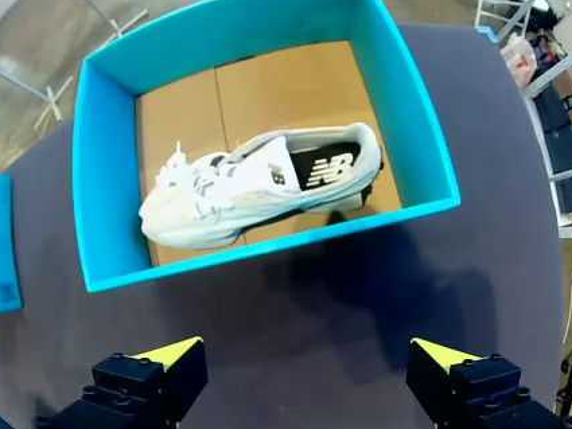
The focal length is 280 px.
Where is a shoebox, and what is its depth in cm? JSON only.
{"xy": [137, 77], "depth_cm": 31.1}
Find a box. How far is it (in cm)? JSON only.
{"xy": [225, 30], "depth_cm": 28.4}
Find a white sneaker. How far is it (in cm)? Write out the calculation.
Position in the image: (201, 205)
Opposite edges: (252, 139), (267, 221)
Size in pixels = √((267 - 252)² + (221 - 139)²) = 83 px
True size ≈ 8.3 cm
Distance from the camera = focal length · true size / size in pixels = 280 · 8.3 / 83 = 28.0 cm
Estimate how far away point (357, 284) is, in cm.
36.3
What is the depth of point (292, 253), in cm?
36.3
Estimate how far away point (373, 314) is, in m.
0.363
